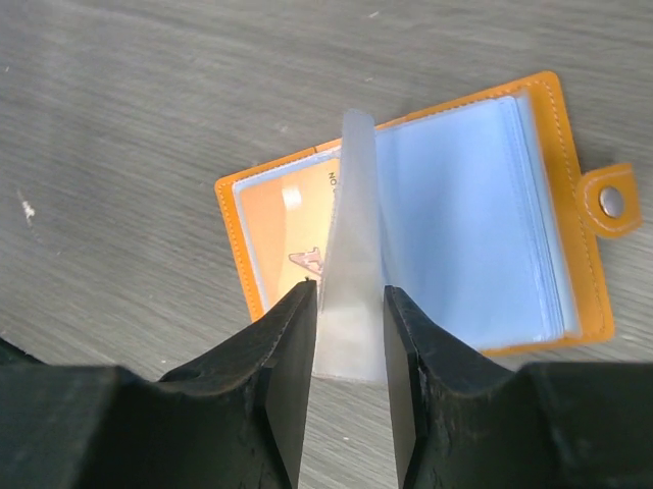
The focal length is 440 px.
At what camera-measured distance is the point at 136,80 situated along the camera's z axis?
23.5 cm

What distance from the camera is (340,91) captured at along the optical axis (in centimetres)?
19.3

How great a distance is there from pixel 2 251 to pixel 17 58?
0.402 ft

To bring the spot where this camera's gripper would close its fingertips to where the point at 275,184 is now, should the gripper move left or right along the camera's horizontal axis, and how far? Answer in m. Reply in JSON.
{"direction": "left", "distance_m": 0.030}

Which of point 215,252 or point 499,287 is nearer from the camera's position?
point 499,287

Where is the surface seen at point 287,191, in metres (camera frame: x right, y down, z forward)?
(-0.018, -0.024, 0.203)

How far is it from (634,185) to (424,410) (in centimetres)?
13.5

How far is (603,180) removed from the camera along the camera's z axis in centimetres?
15.1

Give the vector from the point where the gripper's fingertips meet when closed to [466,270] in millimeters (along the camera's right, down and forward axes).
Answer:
(48, -7, 19)

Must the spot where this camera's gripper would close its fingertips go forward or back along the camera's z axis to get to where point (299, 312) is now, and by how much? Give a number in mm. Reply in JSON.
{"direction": "back", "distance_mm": 32}

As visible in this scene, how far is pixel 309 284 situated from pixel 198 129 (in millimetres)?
117

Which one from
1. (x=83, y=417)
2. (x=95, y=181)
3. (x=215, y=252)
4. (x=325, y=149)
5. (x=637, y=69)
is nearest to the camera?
(x=83, y=417)

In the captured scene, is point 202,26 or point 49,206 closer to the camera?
point 202,26

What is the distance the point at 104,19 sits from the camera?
23.7 centimetres

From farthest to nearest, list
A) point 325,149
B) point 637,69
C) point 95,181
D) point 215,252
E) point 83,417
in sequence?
point 95,181 > point 215,252 > point 325,149 > point 637,69 > point 83,417

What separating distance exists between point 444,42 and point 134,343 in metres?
0.234

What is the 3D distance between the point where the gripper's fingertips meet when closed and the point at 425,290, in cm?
4.2

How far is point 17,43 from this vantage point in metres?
0.264

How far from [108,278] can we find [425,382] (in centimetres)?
24.4

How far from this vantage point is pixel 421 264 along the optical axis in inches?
6.88

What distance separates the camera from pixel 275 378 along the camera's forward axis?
0.083 m

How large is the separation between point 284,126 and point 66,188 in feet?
0.487

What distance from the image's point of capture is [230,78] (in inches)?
8.39

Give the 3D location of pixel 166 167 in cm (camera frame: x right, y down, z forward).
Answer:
(-8.3, -4.0, 23.7)

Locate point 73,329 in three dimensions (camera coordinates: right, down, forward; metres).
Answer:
(-0.159, 0.054, 0.287)

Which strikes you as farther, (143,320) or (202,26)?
(143,320)

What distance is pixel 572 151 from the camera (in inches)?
6.26
